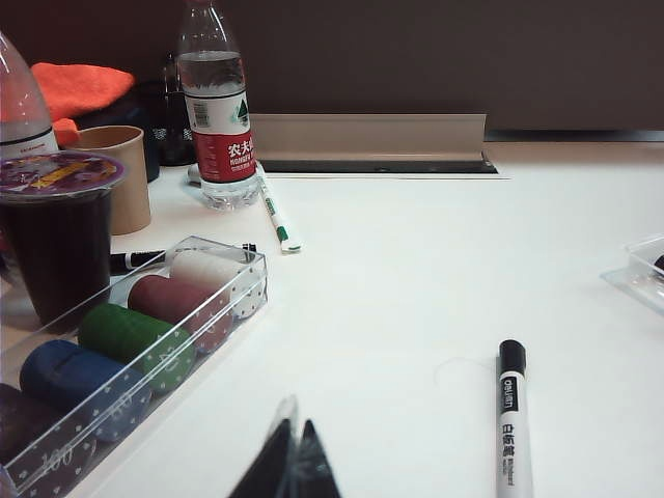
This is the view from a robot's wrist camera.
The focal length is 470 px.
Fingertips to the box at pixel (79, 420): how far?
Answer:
around 7.5 inches
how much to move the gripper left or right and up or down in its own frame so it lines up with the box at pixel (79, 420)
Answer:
left: 4.8 inches, down: 4.3 inches
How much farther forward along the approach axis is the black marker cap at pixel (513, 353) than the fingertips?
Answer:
around 6.9 inches
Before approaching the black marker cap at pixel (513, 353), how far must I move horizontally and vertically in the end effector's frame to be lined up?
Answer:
right: 4.7 inches, down: 5.1 inches
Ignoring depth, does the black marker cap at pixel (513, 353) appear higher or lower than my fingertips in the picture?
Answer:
higher
